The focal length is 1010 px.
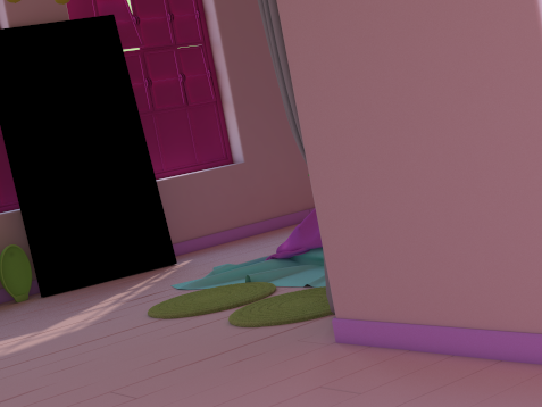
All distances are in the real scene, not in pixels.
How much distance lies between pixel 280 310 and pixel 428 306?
5.06ft

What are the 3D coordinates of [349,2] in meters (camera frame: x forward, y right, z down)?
(4.04, 0.32, -0.81)

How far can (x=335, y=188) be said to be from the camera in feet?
14.3

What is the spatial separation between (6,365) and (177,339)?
0.98 metres

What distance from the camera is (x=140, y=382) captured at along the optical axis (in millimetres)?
4531

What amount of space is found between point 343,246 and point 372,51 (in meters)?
0.89

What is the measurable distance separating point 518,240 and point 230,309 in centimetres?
265

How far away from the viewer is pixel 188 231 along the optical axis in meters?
9.31

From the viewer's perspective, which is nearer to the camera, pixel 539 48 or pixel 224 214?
pixel 539 48

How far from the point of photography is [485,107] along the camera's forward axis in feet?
11.7

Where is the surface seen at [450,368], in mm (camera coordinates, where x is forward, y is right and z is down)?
(3762, 671, 617)

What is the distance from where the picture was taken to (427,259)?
3.98m

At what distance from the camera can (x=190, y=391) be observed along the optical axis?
420 centimetres

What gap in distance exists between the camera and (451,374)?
369 centimetres

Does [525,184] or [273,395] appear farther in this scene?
[273,395]

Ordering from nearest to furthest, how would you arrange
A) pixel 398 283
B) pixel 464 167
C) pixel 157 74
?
pixel 464 167 < pixel 398 283 < pixel 157 74

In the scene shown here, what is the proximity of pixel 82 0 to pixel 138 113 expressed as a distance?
48.6 inches

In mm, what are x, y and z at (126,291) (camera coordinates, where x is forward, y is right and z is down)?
(7542, -1068, 651)

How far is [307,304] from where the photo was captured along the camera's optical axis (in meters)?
5.47

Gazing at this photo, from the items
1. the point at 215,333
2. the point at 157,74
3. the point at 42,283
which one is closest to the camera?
the point at 215,333

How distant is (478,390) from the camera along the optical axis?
3.43 metres

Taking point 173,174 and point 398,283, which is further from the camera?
point 173,174

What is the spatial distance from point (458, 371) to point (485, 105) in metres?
0.98
